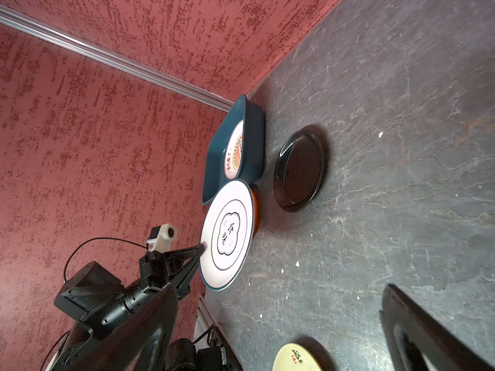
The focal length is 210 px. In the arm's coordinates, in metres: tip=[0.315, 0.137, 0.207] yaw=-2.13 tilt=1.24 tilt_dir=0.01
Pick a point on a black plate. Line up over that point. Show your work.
Black plate: at (300, 168)
Going straight down, the gripper lands at: (452, 291)
Error right in the image ≈ -0.184 m
Error up in the image ≈ 0.201 m
Image right, in the arm's axes = (cos(yaw), sin(yaw)) = (cos(-2.13), sin(-2.13)) = (-0.531, -0.848)
Image up, in the arm's axes = (-sin(yaw), cos(yaw)) = (0.848, -0.531)
Move = error right × image right + error up × image up = -0.184 × (-0.531, -0.848) + 0.201 × (0.848, -0.531) = (0.268, 0.049) m
Target = tip + move = (0.315, 0.137) + (0.268, 0.049) = (0.583, 0.186) m
Distance to move = √(0.268² + 0.049²) = 0.272 m
Lined up to begin with (within 0.02 m)? 0.272 ≥ 0.02, so no
